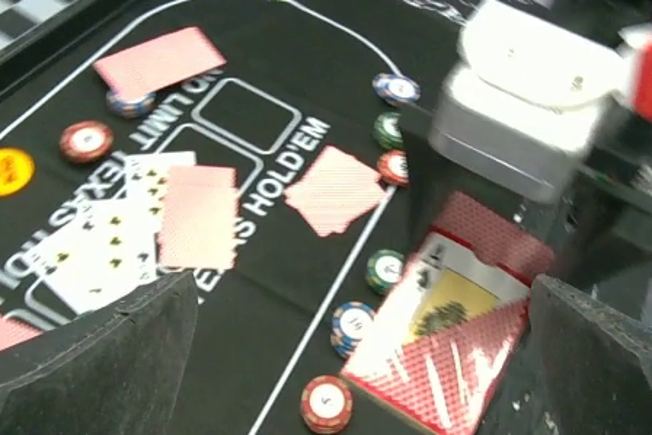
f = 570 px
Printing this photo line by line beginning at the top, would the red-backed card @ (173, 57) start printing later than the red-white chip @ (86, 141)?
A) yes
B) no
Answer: B)
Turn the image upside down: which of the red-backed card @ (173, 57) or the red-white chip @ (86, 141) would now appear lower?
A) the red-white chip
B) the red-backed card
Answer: B)
